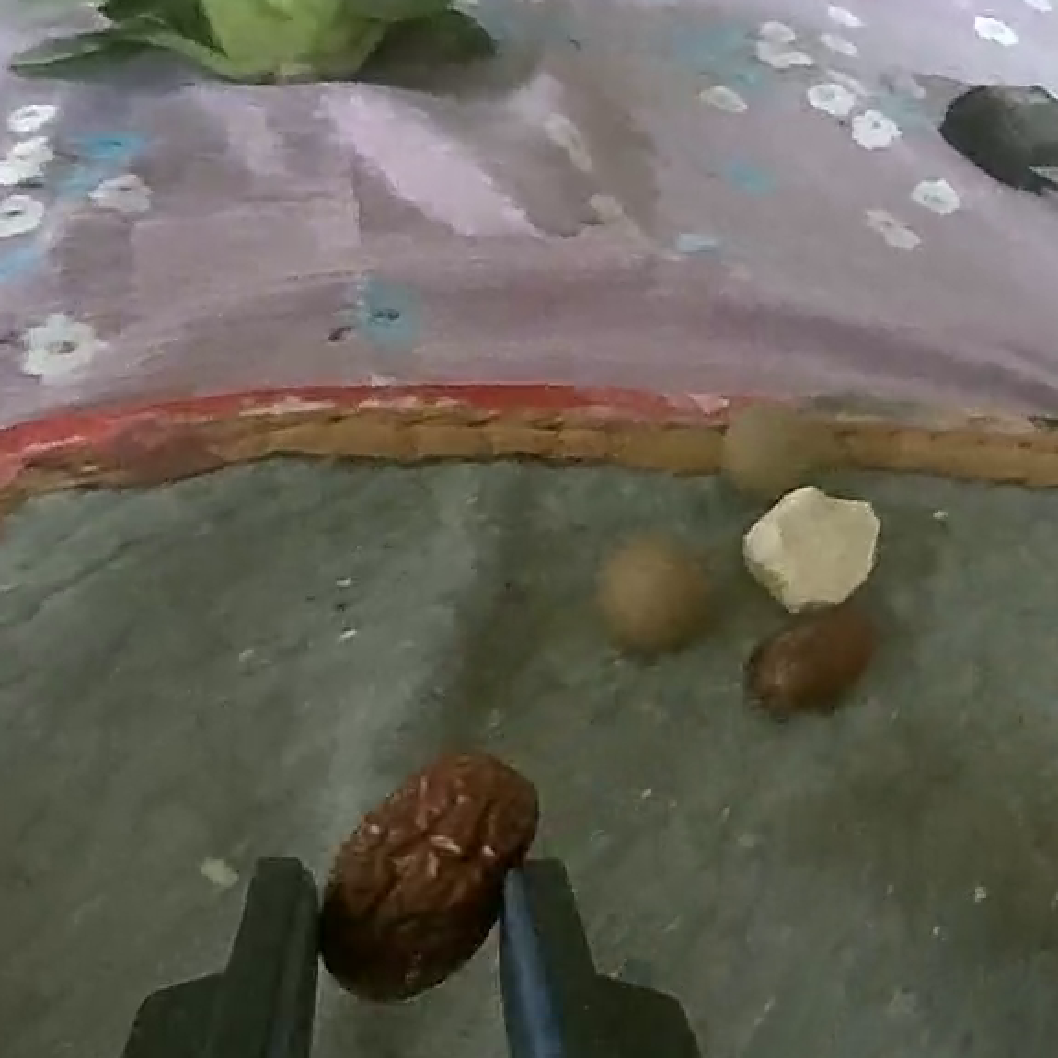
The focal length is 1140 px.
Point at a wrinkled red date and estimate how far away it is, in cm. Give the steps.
Position in the image: (411, 893)
Opposite edges: (344, 987), (504, 764)
Apparent span = sqrt((504 - 344)^2 + (987 - 764)^2) = 274 px
Real span ≈ 3.1 cm
Depth = focal length * real span / apparent span = 1140 * 3.1 / 274 = 12.9 cm
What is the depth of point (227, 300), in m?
0.271
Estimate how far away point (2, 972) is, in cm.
17.2
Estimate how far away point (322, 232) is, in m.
0.295
